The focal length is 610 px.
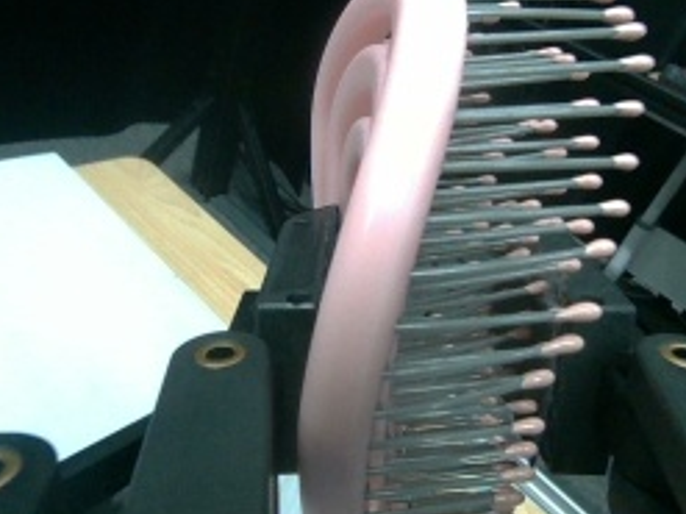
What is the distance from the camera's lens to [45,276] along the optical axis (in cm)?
45.9

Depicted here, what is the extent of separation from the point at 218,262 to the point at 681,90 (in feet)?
2.561

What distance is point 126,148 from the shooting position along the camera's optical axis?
1475mm

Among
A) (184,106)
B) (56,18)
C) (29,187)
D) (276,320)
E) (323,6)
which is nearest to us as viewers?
(276,320)

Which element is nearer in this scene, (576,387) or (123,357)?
(576,387)

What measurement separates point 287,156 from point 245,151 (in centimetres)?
11.1

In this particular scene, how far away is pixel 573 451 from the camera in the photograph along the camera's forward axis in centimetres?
8.1

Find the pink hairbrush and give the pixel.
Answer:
(381,173)

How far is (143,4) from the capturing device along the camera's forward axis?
1279 mm

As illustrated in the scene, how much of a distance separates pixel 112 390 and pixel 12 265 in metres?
0.138

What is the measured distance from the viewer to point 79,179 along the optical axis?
56.1 centimetres

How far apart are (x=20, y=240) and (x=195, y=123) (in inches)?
42.35

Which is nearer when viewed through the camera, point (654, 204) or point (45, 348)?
point (45, 348)

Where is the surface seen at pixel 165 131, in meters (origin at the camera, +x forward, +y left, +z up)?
(1.456, 0.429, 0.304)

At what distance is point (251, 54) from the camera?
146.0 centimetres

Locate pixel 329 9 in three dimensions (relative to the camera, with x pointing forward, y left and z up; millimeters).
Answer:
(1368, 32, 572)

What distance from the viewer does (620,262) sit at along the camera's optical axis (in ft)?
5.173

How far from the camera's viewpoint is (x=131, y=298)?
1.533 feet
